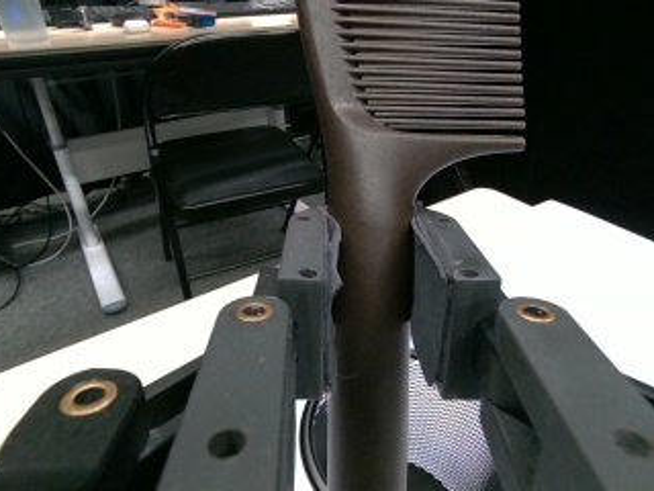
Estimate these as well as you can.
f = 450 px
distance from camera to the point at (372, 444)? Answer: Approximately 4.1 inches.
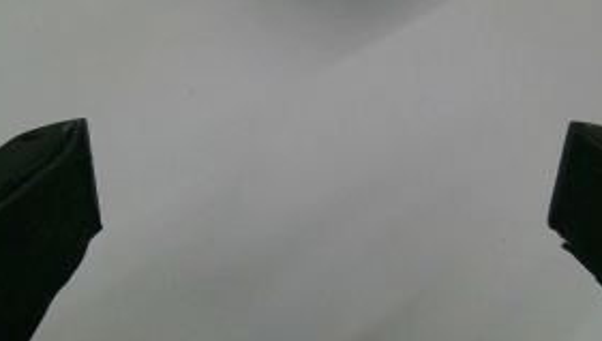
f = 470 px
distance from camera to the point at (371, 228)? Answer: Approximately 7.2 inches.
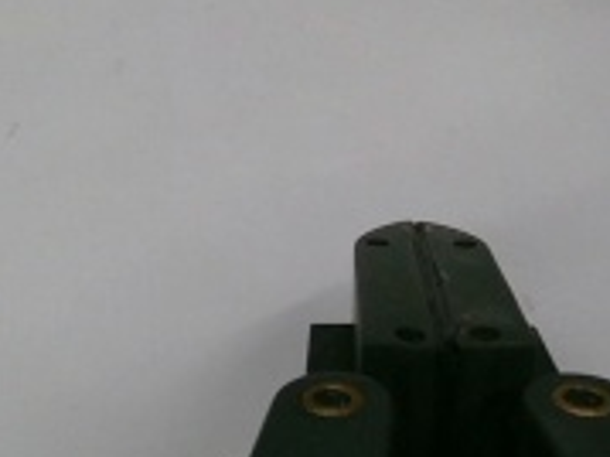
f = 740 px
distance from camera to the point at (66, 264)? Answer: Approximately 5.7 inches.
